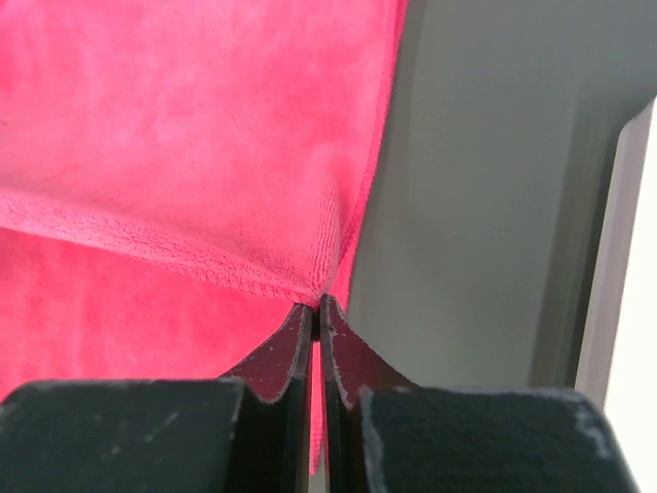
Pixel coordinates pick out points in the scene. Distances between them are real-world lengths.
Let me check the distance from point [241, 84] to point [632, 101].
9.1 inches
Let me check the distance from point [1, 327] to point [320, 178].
9.2 inches
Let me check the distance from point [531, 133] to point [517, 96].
0.9 inches
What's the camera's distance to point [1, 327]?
10.4 inches
